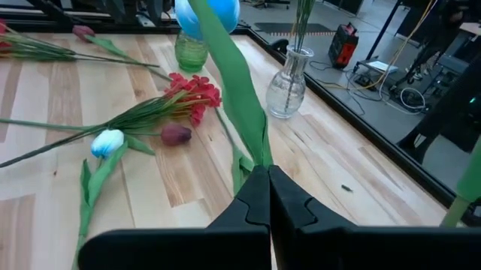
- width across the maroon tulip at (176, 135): 4.5cm
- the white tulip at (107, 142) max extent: 4.6cm
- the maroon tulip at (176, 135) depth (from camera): 37.3cm
